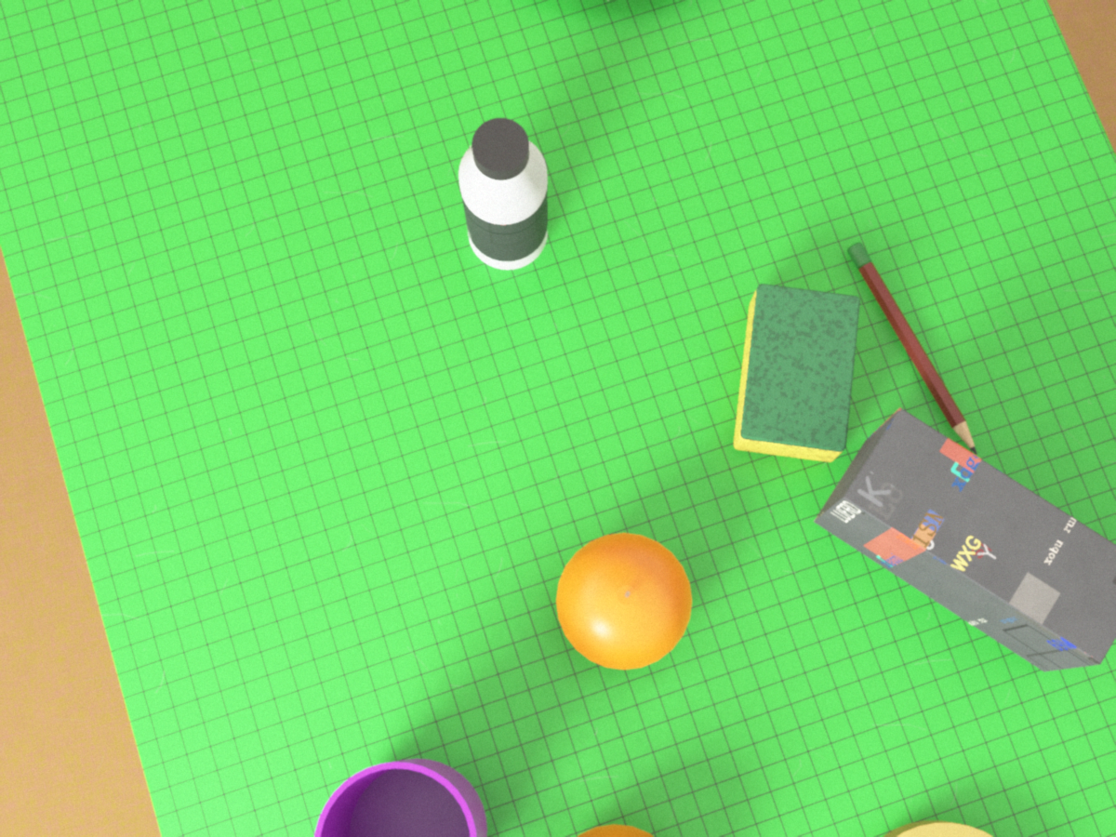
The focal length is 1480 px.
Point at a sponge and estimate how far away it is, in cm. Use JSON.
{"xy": [797, 373], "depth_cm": 84.4}
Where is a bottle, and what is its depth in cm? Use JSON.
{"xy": [504, 194], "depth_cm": 79.0}
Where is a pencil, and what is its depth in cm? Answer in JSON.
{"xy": [910, 342], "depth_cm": 87.7}
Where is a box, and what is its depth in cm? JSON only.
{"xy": [978, 544], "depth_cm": 77.0}
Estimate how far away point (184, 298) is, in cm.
89.1
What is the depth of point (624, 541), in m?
0.804
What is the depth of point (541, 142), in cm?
91.3
